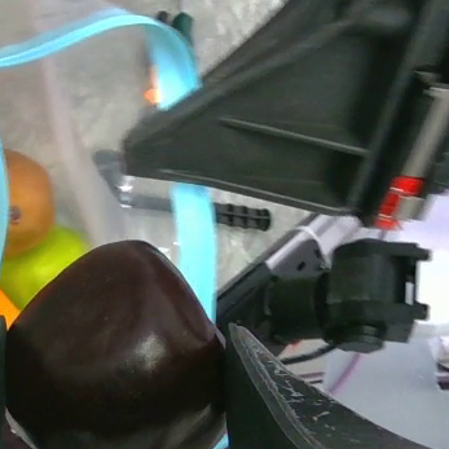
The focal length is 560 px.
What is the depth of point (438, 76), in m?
0.162
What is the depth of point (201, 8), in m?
0.557
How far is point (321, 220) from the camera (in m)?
0.624
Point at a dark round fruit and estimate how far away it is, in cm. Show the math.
Location: (115, 344)
Endpoints: (30, 441), (204, 311)
Size in pixels = sqrt((204 - 30)^2 + (441 - 311)^2) = 217 px
Physical size: about 5.2 cm
Distance = focal length * physical size / size in pixels = 560 * 5.2 / 217 = 13.4 cm
